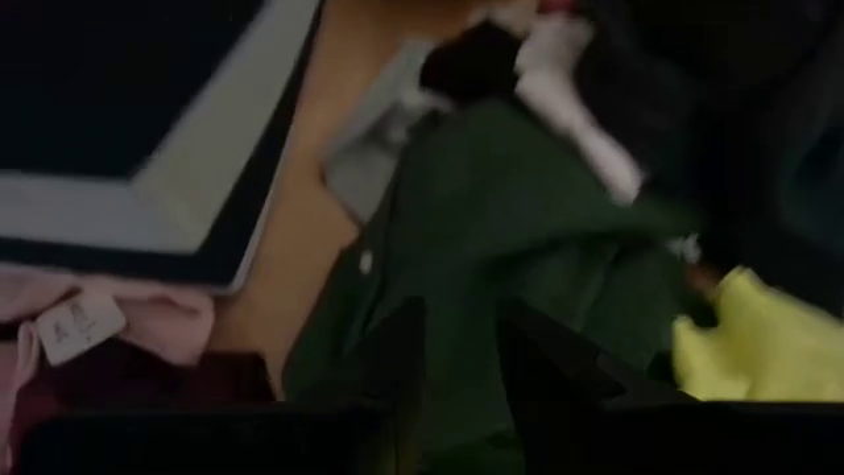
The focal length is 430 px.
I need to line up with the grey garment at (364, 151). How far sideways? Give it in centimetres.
left: 5.6
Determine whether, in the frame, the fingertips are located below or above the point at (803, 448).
above
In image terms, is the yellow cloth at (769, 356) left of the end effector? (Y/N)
N
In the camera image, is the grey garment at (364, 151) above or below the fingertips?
above
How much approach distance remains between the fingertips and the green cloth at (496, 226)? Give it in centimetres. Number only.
11.1
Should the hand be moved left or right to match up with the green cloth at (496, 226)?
right
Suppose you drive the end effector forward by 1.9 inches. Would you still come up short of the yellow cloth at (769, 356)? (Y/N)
Y
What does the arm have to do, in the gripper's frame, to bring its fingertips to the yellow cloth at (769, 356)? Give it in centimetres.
right: 14.0; down: 5.5; forward: 6.1
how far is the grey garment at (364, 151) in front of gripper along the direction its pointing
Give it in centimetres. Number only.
22.3
